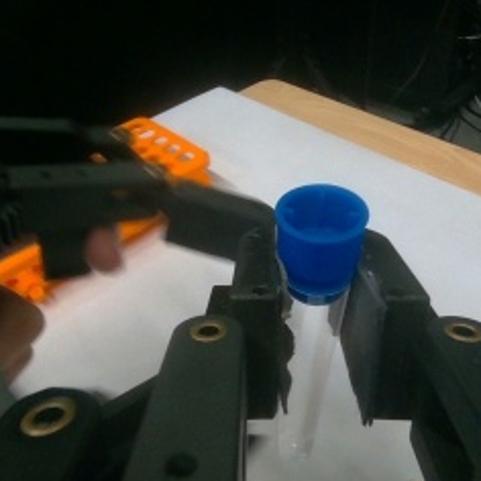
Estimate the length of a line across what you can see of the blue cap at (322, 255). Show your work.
True size ≈ 2.0 cm
Edges: (322, 184), (322, 304)
Size in the image = 304 − 184 = 120 px
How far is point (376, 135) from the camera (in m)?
0.539
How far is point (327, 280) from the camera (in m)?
0.071
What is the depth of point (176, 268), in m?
0.376
